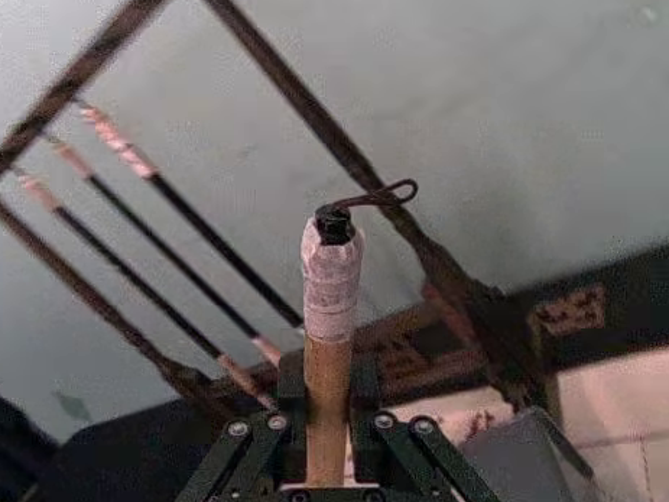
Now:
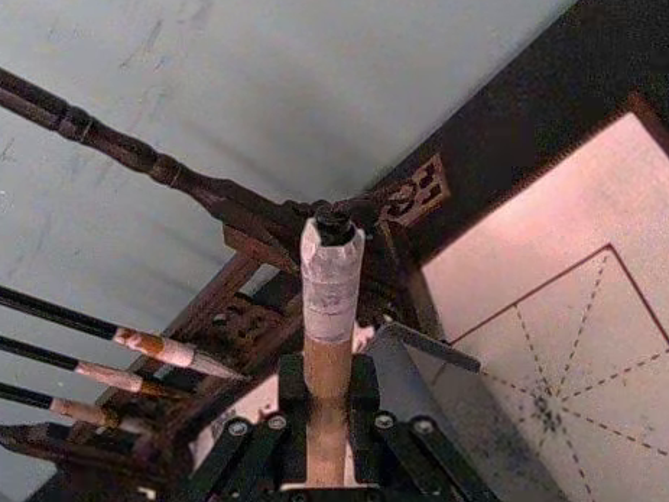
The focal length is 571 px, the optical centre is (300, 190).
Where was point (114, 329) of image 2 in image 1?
[304, 322]
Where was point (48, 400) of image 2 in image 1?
[217, 353]
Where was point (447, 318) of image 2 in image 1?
[571, 425]
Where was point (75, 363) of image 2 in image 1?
[255, 335]
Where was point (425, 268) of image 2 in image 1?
[562, 376]
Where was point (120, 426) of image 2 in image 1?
[258, 396]
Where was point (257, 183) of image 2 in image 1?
hidden
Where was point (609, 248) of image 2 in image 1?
out of view
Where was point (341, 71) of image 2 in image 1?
[545, 189]
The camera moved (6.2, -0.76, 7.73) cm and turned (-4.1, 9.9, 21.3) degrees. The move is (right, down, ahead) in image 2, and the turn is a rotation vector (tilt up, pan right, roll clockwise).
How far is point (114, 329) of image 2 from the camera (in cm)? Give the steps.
Same point in image 1: (304, 322)
Lens distortion: small
Corrected for the turn = (304, 322) rotated by (4.1, -9.9, -21.3) degrees = (248, 289)
Parallax in x = 248 - 114 = 134 px
Pixels from centre = 248 - 300 = -52 px
Depth = (focal length · move right - pixels from centre · move ahead) / parallax = (571 · 6.2 - (-52) · 7.73) / 134 = (3540.2 - (-401.96)) / 134 = 3942.16 / 134 = 29.4 cm
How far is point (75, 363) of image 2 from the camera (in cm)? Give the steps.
Same point in image 1: (255, 335)
Lens distortion: small
Corrected for the turn = (255, 335) rotated by (4.1, -9.9, -21.3) degrees = (207, 320)
Parallax in x = 207 - 75 = 132 px
Pixels from centre = 207 - 300 = -93 px
Depth = (focal length · move right - pixels from centre · move ahead) / parallax = (571 · 6.2 - (-93) · 7.73) / 132 = (3540.2 - (-718.89)) / 132 = 4259.09 / 132 = 32.3 cm
